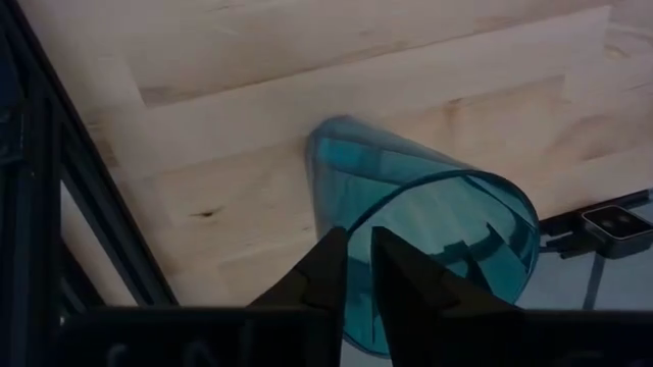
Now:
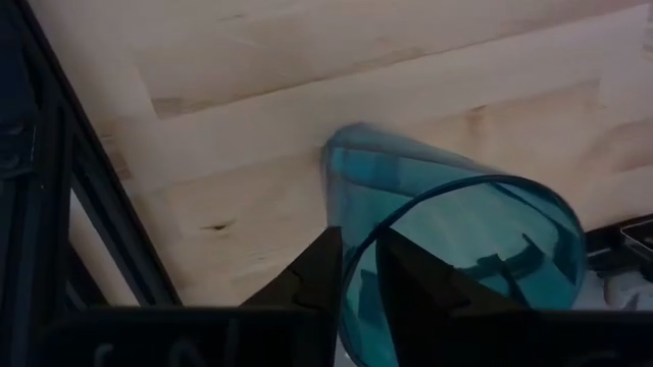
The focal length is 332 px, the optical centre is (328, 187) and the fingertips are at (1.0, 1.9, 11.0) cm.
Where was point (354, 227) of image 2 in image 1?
[339, 213]
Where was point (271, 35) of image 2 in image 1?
[259, 27]
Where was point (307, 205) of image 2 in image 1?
[292, 192]
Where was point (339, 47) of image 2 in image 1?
[325, 40]
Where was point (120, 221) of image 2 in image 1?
[109, 210]
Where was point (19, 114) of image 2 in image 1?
[6, 103]
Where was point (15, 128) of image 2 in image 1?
[3, 116]
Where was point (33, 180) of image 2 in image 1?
[23, 168]
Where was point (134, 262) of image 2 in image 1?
[124, 251]
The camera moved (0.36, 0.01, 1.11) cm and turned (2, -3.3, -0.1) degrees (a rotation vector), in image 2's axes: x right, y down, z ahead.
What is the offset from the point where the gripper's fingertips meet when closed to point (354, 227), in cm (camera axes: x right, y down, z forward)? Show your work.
Same point in image 1: (339, 213)
Lens distortion: small
Corrected for the turn = (339, 213) rotated by (-2, 3.3, 0.1) degrees = (358, 225)
Parallax in x = 358 - 354 = 4 px, too small to triangulate
Depth by eye ≈ 10.6 cm
Right of the camera = (x - centre x) * depth / focal length = (354 - 328) * 10.6 / 332 = 0.8 cm
Down from the camera = (y - centre y) * depth / focal length = (227 - 187) * 10.6 / 332 = 1.3 cm
Offset = (right, down, depth) - fingertips = (0.8, 1.3, 10.6) - (1.0, 1.9, 11.0) = (-0.2, -0.6, -0.4) cm
Would the fingertips close on that exact spot? yes
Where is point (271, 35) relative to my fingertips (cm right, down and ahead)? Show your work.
Same point in image 1: (259, 27)
Lens distortion: small
Corrected for the turn = (259, 27) rotated by (-2, 3.3, 0.1) degrees = (280, 42)
Parallax in x = 280 - 271 = 9 px, too small to triangulate
Depth by eye ≈ 21.7 cm
Right of the camera = (x - centre x) * depth / focal length = (271 - 328) * 21.7 / 332 = -3.7 cm
Down from the camera = (y - centre y) * depth / focal length = (35 - 187) * 21.7 / 332 = -9.9 cm
Offset = (right, down, depth) - fingertips = (-3.7, -9.9, 21.7) - (1.0, 1.9, 11.0) = (-4.7, -11.8, 10.7) cm
Would the fingertips close on that exact spot? no
